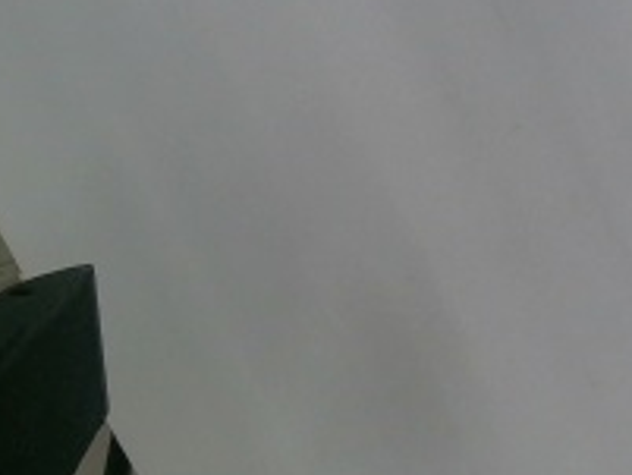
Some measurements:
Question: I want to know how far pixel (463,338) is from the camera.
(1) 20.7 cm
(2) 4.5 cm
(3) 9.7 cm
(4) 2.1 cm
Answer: 1

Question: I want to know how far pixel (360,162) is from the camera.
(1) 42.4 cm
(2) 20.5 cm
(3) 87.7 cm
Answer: 2

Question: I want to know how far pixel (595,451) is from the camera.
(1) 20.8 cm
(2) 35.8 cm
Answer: 1

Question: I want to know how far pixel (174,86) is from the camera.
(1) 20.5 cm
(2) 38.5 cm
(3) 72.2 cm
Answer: 1

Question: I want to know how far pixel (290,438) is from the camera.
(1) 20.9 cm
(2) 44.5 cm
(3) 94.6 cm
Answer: 1

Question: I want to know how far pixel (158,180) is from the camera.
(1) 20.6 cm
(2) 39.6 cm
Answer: 1

